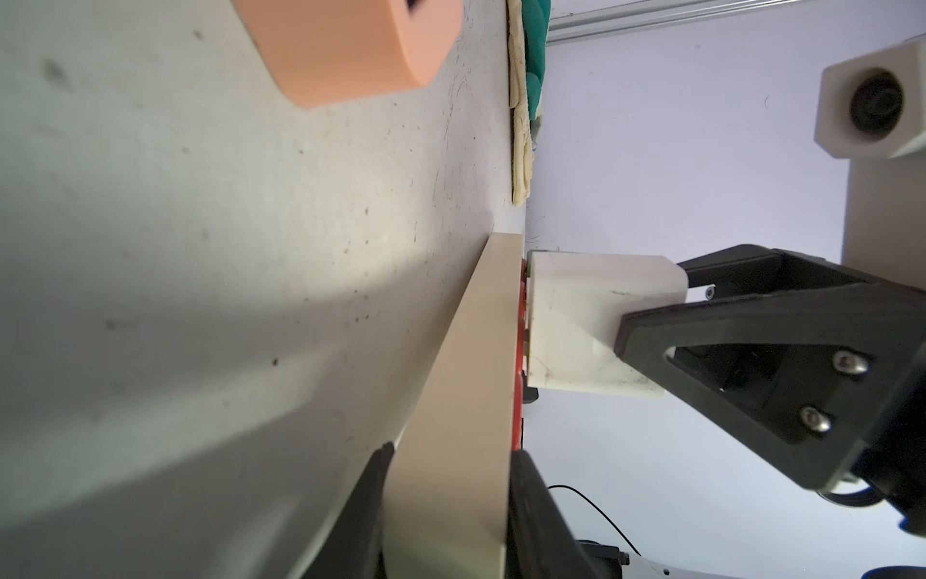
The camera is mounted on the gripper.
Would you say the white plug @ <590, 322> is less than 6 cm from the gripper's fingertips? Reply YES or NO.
NO
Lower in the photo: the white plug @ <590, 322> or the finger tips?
the finger tips
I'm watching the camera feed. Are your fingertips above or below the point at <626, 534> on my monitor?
above
